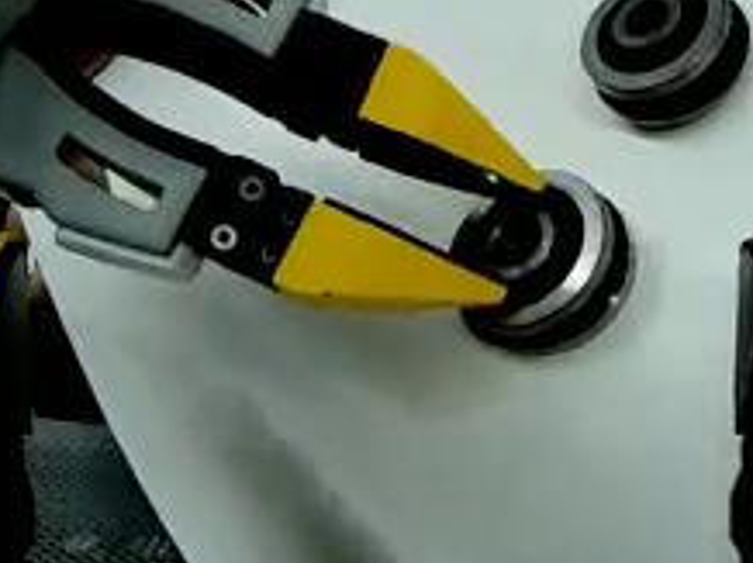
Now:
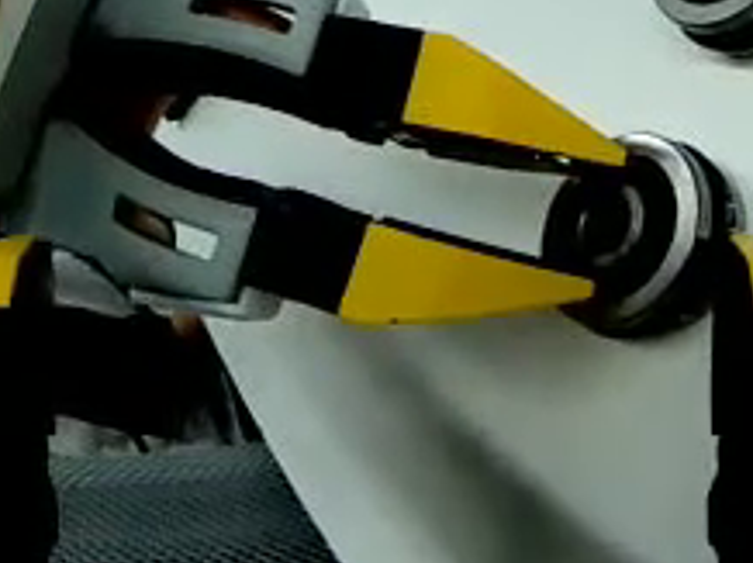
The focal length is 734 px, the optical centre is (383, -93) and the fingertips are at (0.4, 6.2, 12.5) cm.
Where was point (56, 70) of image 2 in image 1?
[28, 2]
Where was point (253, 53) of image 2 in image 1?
[225, 28]
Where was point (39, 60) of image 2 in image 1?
out of view
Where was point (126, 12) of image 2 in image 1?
out of view
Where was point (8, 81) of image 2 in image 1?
out of view
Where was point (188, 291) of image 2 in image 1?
[124, 239]
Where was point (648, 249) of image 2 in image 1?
[552, 267]
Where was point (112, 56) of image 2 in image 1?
[81, 3]
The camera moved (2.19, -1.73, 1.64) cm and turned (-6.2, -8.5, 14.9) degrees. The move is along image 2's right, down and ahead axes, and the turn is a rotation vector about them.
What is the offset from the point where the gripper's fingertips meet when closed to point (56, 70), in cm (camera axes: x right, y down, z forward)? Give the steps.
In image 1: (28, 2)
Lens distortion: large, but it has little effect on this depth
Without the rotation = (28, 2) rotated by (6.2, 8.5, -14.9) degrees = (180, -12)
Disparity in x = 180 − 56 = 124 px
Pixels from centre = 180 − 383 = -203 px
Depth = (focal length × move right − pixels from centre × move ahead) / disparity = (734 × 2.19 − (-203) × 1.64) / 124 = (1607.46 − (-332.92)) / 124 = 1940.38 / 124 = 15.6 cm
Right of the camera ≈ -7.6 cm
Down from the camera ≈ 3.8 cm
Offset = (right, down, depth) − fingertips = (-7.6, 3.8, 15.6) − (0.4, 6.2, 12.5) = (-8.0, -2.4, 3.1) cm
Would the fingertips close on that exact spot? no
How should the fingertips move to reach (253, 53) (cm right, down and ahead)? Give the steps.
In image 1: (225, 28)
Lens distortion: small
Without the rotation = (225, 28) rotated by (6.2, 8.5, -14.9) degrees = (361, -32)
Disparity in x = 361 − 253 = 108 px
Pixels from centre = 361 − 383 = -22 px
Depth = (focal length × move right − pixels from centre × move ahead) / disparity = (734 × 2.19 − (-22) × 1.64) / 108 = (1607.46 − (-36.08)) / 108 = 1643.54 / 108 = 15.2 cm
Right of the camera = (x − centre x) × depth / focal length = (253 − 383) × 15.2 / 734 = -2.7 cm
Down from the camera = (y − centre y) × depth / focal length = (53 − (-93)) × 15.2 / 734 = 3.0 cm
Offset = (right, down, depth) − fingertips = (-2.7, 3.0, 15.2) − (0.4, 6.2, 12.5) = (-3.1, -3.2, 2.7) cm
Would the fingertips close on that exact spot? no
